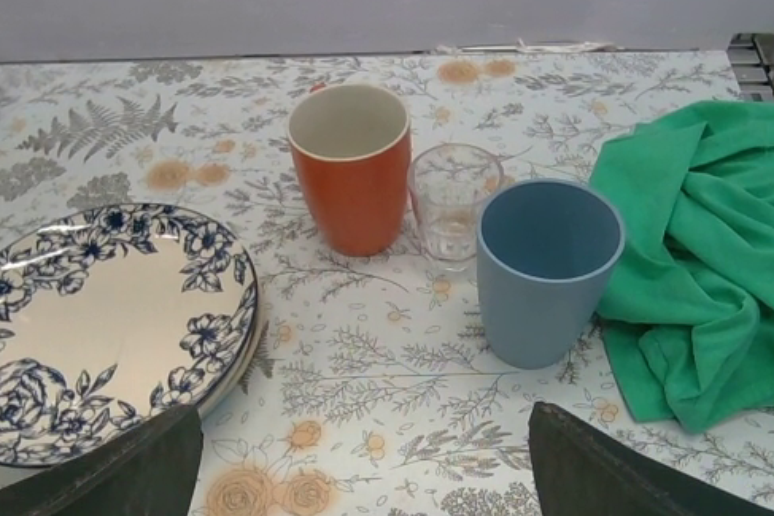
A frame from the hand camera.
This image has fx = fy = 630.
Excluding the object nearer the left edge of the view, which one remains, the orange mug or the light-blue cup?
the light-blue cup
If this image were split down the middle into two tiles, which tile would lack the floral plate at (108, 319), left or right?
right
The light-blue cup would linger in the frame longest under a pan in which direction, right or left?
right
Suppose the green cloth at (738, 307) gets nudged to the right in the picture; would it end up more centred?
no
Looking from the bottom of the picture upward, is the orange mug seen later than the light-blue cup?
yes
Which way should a virtual pan shift the view, left or right, so that the green cloth at (738, 307) drifts toward the centre?
right
